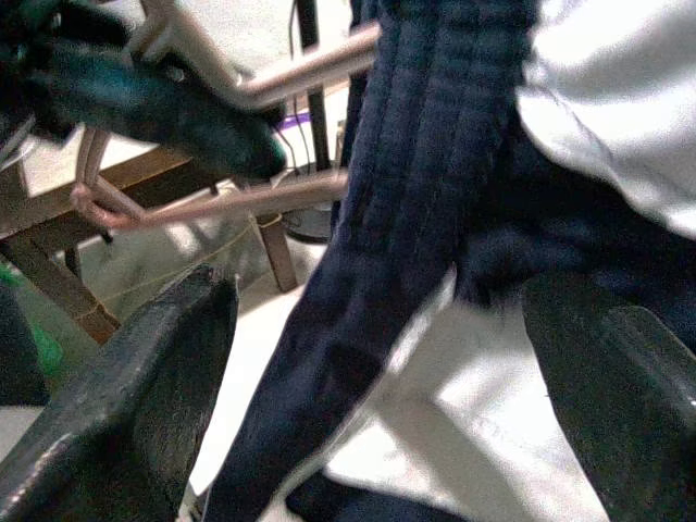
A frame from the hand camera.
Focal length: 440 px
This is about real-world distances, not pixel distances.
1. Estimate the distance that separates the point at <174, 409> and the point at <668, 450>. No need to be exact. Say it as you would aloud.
seven centimetres
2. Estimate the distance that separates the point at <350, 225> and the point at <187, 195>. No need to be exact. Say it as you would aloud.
sixty-nine centimetres
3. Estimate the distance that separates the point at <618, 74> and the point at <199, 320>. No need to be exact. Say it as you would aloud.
eight centimetres
